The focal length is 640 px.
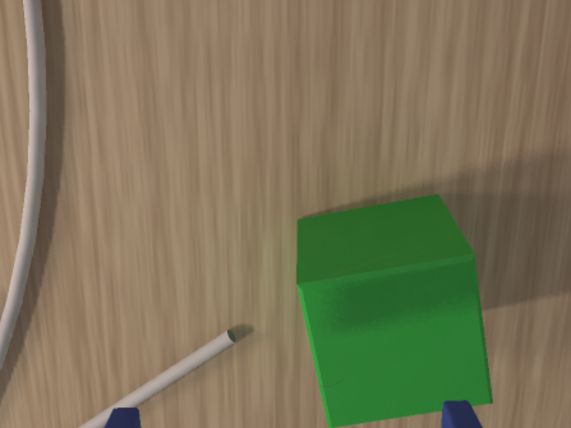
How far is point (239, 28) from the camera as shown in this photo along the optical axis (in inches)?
8.43

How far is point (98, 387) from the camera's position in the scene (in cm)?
27.0

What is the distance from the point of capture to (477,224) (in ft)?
0.786

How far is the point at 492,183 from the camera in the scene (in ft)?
0.766

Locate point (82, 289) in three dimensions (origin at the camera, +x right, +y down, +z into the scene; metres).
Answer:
(-0.079, 0.029, 0.253)

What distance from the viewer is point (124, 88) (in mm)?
223

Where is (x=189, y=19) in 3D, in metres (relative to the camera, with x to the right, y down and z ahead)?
(-0.033, -0.066, 0.213)

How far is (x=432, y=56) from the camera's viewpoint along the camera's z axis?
0.217 m

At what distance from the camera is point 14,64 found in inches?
8.66

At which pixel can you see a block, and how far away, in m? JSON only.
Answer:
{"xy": [391, 311], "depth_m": 0.194}

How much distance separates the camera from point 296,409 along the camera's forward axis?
0.272 m
